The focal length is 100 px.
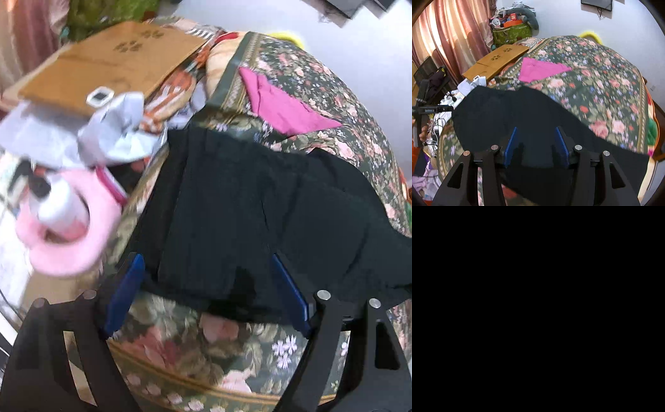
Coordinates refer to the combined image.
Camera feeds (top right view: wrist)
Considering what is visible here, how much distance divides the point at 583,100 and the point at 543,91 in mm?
132

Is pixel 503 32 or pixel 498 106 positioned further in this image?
pixel 503 32

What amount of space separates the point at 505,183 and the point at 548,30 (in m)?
1.748

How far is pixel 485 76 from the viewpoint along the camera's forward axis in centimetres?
49.4

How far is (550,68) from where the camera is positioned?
1.518 feet

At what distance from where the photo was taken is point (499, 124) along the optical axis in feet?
0.706

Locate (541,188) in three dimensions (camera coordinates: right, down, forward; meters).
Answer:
(0.010, 0.143, 0.124)

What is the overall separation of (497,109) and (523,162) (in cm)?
15.8

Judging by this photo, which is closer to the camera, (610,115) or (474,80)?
(610,115)

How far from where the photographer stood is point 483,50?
49.79 inches

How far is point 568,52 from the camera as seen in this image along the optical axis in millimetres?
519

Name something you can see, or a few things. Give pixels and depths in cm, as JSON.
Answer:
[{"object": "wooden lap desk", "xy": [497, 63], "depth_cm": 59.6}, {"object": "folded magenta garment", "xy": [540, 69], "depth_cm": 45.2}, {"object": "green bag", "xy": [513, 33], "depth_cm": 112.1}]

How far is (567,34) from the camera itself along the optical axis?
111.6 cm

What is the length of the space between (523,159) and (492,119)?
13.1 centimetres

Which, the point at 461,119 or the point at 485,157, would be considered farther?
the point at 461,119

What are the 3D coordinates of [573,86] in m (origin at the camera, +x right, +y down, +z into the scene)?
(0.122, -0.061, 0.295)

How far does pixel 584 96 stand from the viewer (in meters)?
0.282

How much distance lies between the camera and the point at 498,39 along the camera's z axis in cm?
132.2
